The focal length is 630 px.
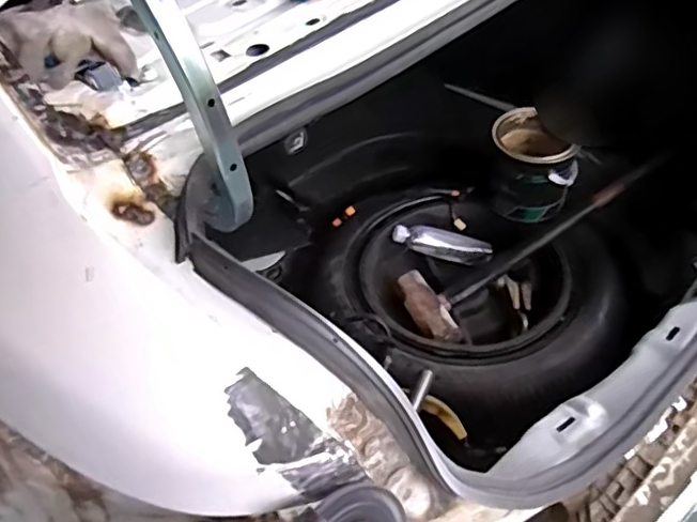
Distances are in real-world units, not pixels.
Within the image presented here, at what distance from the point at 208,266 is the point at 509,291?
802mm

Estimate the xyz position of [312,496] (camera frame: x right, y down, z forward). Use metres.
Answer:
(-0.023, 0.148, 0.398)

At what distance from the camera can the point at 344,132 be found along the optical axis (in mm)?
1379

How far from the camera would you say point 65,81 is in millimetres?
575

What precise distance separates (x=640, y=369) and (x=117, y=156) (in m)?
0.635

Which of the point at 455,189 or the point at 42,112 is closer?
the point at 42,112

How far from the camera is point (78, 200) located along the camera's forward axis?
514 mm

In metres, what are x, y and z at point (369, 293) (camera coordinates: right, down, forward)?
(0.040, 0.063, 1.218)

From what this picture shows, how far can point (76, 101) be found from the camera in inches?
21.99

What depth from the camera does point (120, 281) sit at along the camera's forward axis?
0.467 metres

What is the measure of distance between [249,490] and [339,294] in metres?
0.779

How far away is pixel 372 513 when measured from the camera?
1.342 feet

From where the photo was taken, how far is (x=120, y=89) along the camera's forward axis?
56.5cm

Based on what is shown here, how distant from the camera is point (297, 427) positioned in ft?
1.288

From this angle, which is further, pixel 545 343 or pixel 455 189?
pixel 455 189

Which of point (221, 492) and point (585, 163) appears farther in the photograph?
point (585, 163)

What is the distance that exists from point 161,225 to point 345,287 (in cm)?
68.0

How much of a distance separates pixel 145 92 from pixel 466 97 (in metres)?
0.942

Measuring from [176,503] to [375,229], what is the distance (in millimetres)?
911

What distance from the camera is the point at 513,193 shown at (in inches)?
47.18

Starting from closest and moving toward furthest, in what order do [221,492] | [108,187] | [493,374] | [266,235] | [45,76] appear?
1. [221,492]
2. [108,187]
3. [45,76]
4. [493,374]
5. [266,235]

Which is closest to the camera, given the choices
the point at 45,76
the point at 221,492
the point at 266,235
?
the point at 221,492

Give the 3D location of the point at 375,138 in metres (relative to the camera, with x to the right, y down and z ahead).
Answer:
(0.061, -0.274, 1.415)
